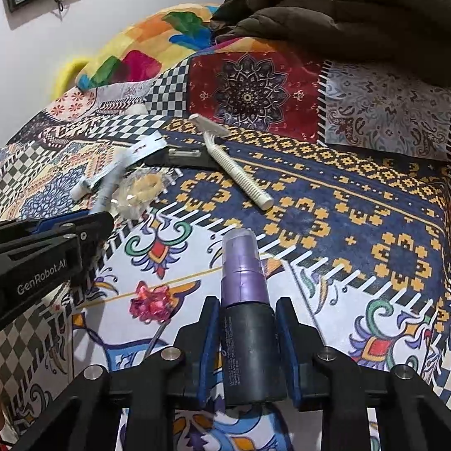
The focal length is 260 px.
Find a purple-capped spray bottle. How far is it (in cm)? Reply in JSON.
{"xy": [249, 324], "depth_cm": 10.1}
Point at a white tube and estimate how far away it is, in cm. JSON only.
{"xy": [114, 171], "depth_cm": 20.2}
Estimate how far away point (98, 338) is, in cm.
12.5
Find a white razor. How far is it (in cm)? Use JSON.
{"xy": [231, 162], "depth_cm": 18.1}
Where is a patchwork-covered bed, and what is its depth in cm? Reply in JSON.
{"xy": [376, 216], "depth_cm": 15.3}
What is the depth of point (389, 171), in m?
0.177
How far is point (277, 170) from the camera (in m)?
0.186
